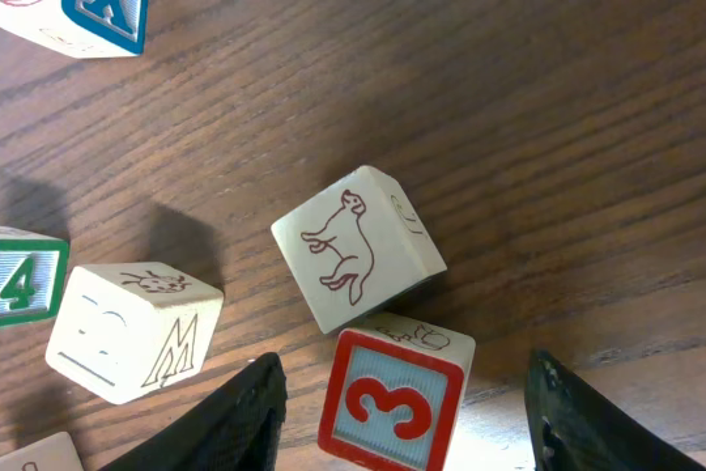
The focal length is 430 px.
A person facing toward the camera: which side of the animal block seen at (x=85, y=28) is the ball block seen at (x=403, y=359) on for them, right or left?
left

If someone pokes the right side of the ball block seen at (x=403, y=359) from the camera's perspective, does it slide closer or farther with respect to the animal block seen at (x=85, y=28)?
closer

